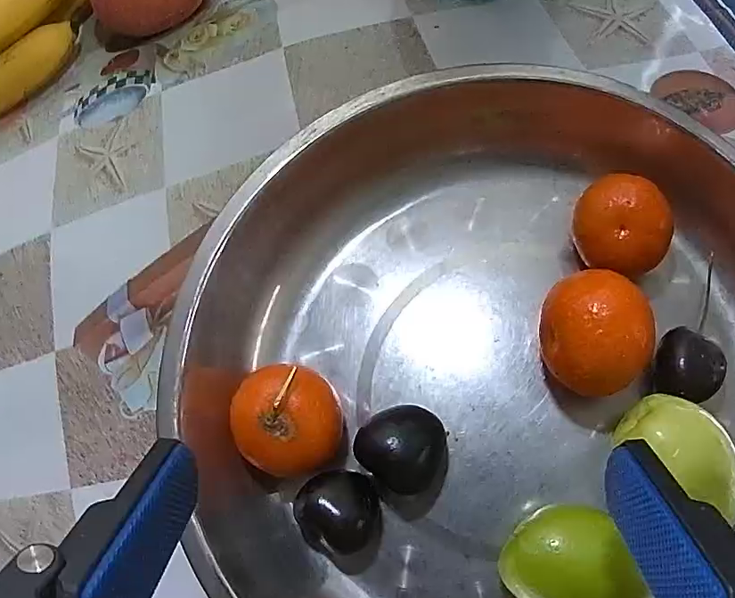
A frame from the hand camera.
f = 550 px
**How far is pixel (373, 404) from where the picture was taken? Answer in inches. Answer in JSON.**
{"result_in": 7.4}

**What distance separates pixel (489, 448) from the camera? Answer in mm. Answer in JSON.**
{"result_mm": 177}

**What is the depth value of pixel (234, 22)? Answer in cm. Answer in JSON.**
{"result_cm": 26.4}

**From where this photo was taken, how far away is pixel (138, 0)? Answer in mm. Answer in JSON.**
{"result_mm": 240}

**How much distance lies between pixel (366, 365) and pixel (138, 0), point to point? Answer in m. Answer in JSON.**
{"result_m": 0.223}

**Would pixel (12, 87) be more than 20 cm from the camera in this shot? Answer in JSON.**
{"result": true}

